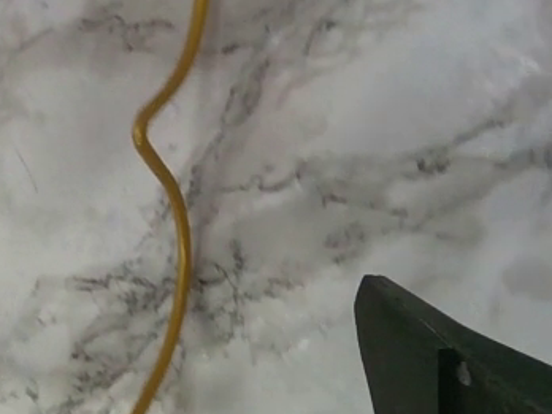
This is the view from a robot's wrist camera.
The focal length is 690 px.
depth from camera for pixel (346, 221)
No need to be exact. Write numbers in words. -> twenty-four centimetres
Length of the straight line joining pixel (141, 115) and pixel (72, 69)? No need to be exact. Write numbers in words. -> four centimetres
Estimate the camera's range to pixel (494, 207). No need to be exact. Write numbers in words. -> twenty-two centimetres
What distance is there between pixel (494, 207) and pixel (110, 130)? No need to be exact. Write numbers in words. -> fourteen centimetres
